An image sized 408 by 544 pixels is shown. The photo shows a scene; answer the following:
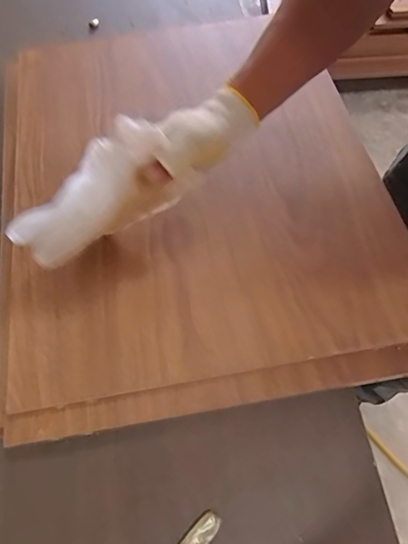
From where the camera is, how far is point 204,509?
0.47m

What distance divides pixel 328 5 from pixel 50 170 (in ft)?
1.25

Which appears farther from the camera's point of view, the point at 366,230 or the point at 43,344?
the point at 366,230

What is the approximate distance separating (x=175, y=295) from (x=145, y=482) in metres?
0.20

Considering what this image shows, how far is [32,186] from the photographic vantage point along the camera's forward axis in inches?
21.87

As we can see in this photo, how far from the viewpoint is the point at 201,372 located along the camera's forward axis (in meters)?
0.46

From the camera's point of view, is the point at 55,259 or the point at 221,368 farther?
the point at 221,368

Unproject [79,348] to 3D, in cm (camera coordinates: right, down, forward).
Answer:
(-13.4, 8.1, 47.3)

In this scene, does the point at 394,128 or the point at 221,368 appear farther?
the point at 394,128

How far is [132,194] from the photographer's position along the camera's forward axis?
0.40 meters

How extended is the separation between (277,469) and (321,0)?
465 mm

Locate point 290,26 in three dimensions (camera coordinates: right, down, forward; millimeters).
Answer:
(82, -234, 404)

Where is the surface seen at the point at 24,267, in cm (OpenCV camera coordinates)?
(-21.0, -0.6, 50.4)

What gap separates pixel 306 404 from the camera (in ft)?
1.66

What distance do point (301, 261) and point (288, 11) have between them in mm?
260

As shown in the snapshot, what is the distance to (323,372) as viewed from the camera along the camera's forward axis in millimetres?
475

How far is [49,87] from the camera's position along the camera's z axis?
2.081 feet

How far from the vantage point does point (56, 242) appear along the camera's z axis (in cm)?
39.4

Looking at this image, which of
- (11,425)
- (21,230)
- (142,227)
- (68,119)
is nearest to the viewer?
(21,230)

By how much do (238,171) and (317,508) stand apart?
14.84 inches

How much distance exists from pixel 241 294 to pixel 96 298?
16.4 cm

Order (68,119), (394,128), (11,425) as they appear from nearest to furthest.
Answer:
(11,425) < (68,119) < (394,128)

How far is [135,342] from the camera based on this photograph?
1.566ft
